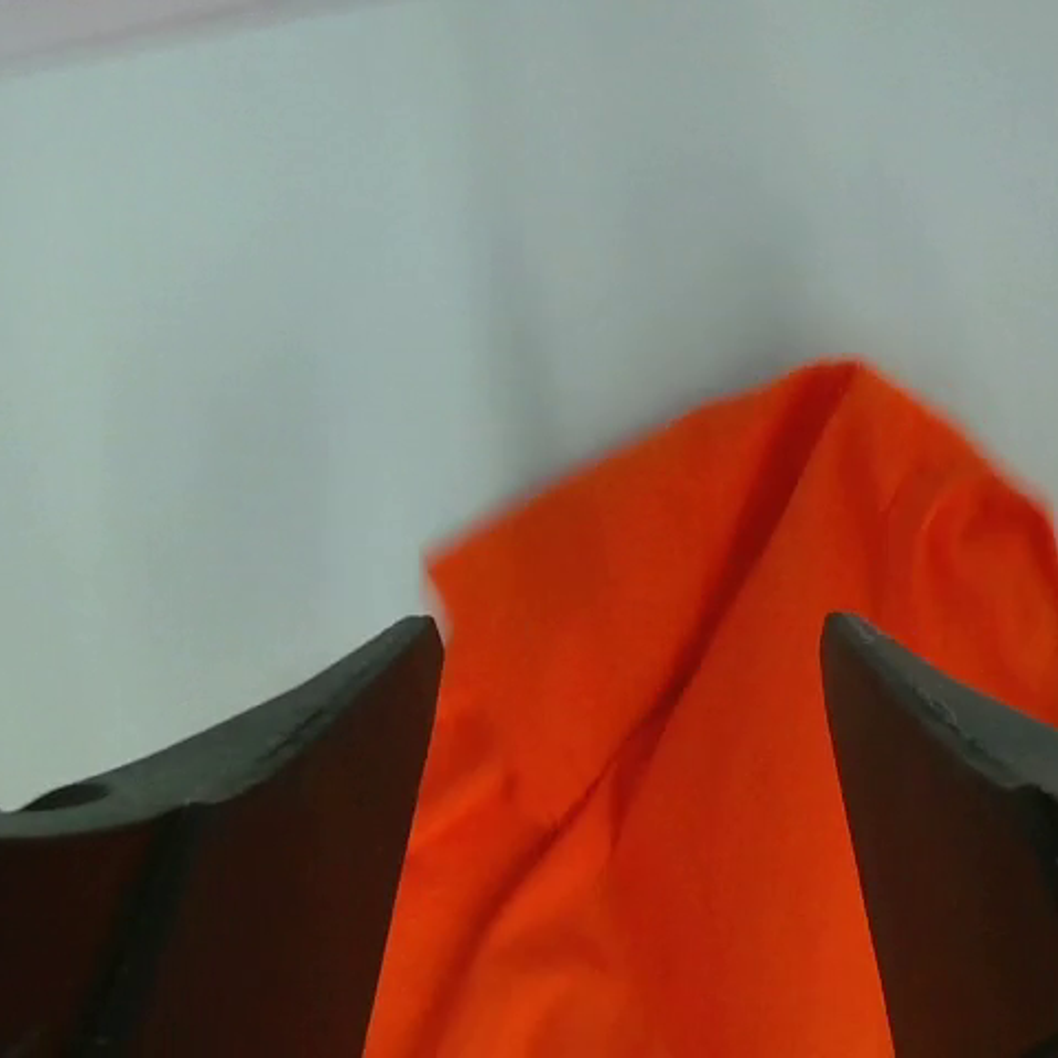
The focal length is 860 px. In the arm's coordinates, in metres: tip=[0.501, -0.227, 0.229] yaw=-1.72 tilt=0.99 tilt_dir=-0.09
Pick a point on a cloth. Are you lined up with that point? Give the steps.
Cloth: pixel (627, 887)
Going straight down, the gripper lands at: (682, 631)
Error right in the image ≈ -0.024 m
Error up in the image ≈ -0.104 m
Image right, in the arm's axes = (cos(yaw), sin(yaw)) = (cos(-1.72), sin(-1.72)) = (-0.149, -0.989)
Image up, in the arm's axes = (-sin(yaw), cos(yaw)) = (0.989, -0.149)
Move = error right × image right + error up × image up = -0.024 × (-0.149, -0.989) + (-0.104) × (0.989, -0.149) = (-0.099, 0.039) m
New position = tip + move = (0.501, -0.227) + (-0.099, 0.039) = (0.402, -0.188) m
Distance to move = √((-0.099)² + 0.039²) = 0.106 m
Lined up (within 0.02 m)? 0.106 ≥ 0.02, so no
